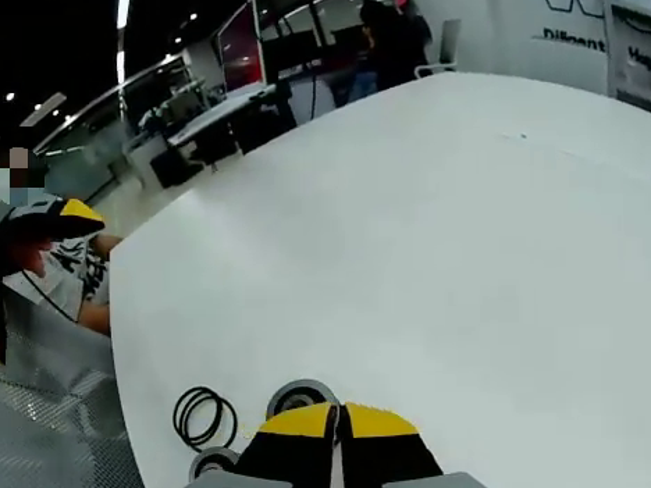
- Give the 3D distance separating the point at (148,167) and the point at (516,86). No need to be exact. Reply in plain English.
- The distance separating the point at (148,167) and the point at (516,86) is roughly 3430 mm.
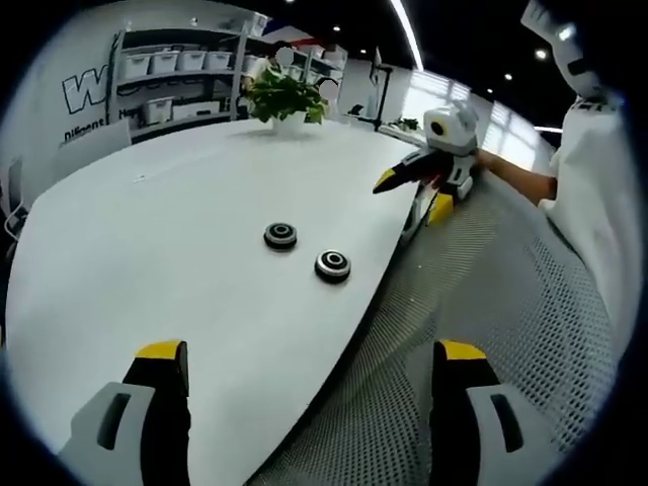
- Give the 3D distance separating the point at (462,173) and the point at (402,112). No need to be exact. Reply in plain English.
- The distance separating the point at (462,173) and the point at (402,112) is roughly 5771 mm.
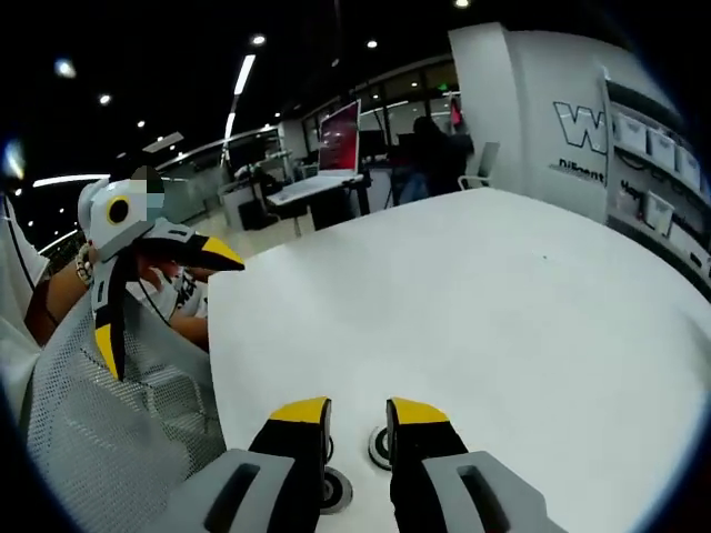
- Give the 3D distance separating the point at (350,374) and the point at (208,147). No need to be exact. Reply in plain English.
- The distance separating the point at (350,374) and the point at (208,147) is roughly 5147 mm.
